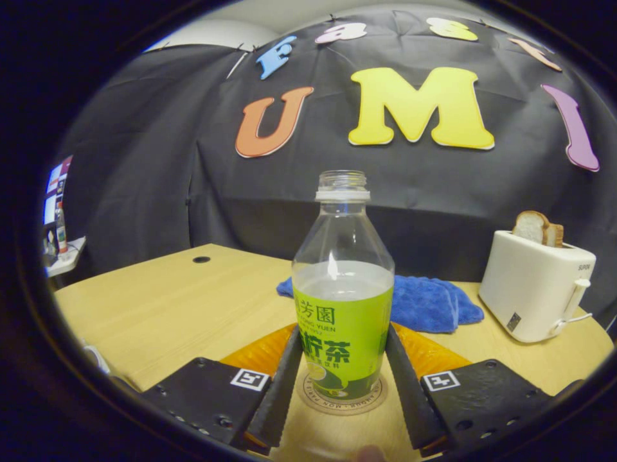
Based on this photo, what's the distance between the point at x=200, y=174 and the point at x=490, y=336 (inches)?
43.3 in.
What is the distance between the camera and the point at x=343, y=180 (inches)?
4.2 in.
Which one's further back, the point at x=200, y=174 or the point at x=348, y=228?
The point at x=200, y=174.
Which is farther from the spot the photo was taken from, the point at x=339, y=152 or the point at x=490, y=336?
The point at x=339, y=152.
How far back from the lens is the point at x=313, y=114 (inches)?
20.5 in.
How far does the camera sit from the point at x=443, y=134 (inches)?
13.2 in.
